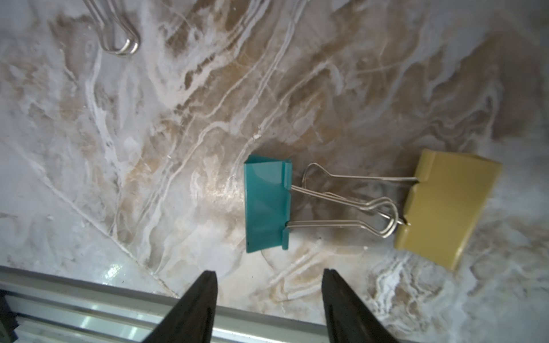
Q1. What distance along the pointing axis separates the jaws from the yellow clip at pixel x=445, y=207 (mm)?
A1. 10 millimeters

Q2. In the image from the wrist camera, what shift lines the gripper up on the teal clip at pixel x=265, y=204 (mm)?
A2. left 3 millimeters, then up 25 millimeters

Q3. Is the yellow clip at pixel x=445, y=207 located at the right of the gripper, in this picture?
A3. yes

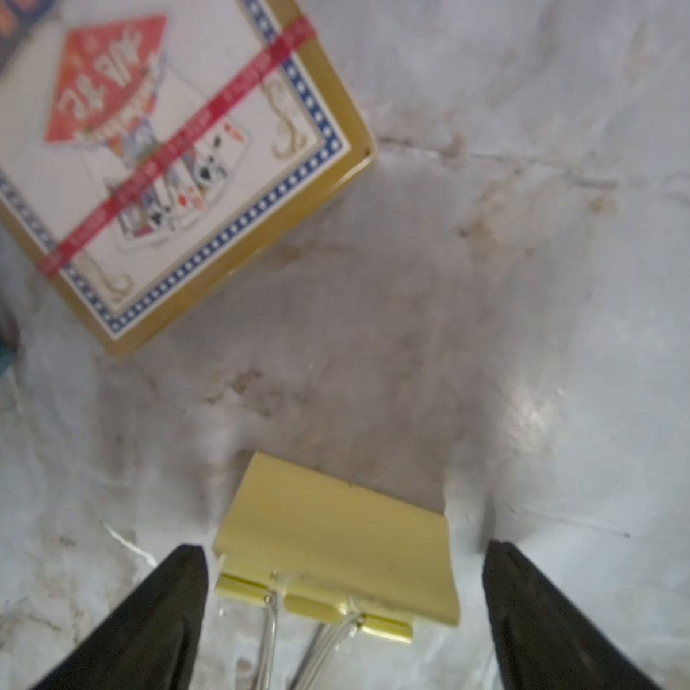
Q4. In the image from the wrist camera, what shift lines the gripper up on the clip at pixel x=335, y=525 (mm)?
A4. left 3 millimeters, then up 17 millimeters

